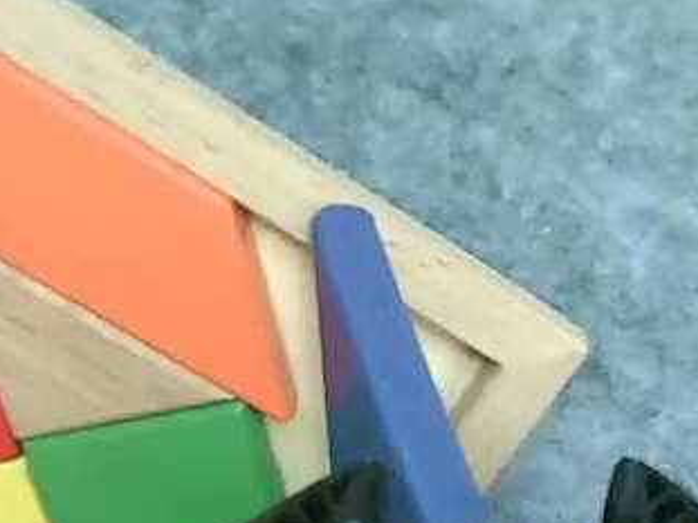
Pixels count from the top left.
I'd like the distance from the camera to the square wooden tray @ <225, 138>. Around 14.1 centimetres.
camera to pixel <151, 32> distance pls Around 14.7 centimetres.
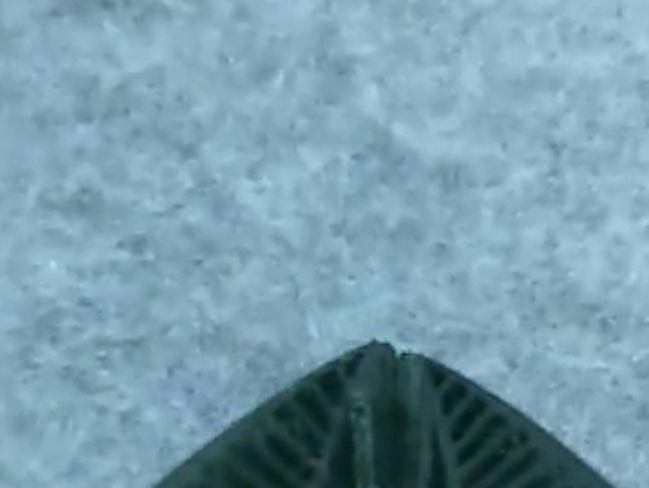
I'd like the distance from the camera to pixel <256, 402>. Around 14.0 centimetres.
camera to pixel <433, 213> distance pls Around 13.3 centimetres.
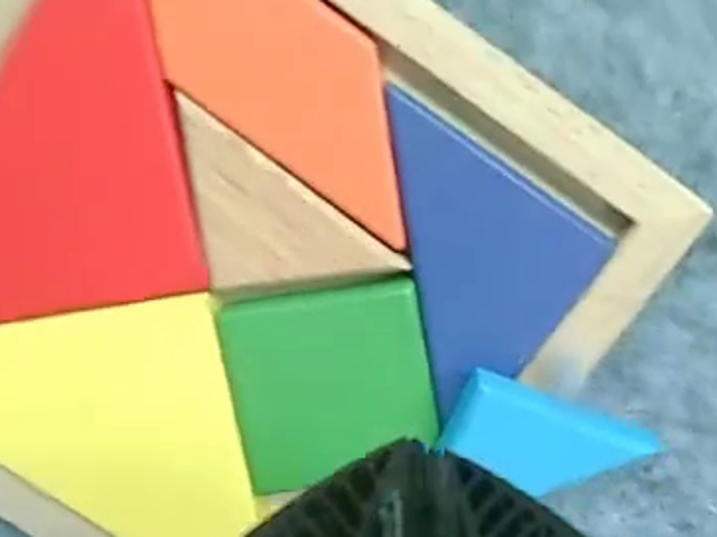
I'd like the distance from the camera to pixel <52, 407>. Around 17.1 centimetres.
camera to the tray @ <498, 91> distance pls Around 14.9 centimetres.
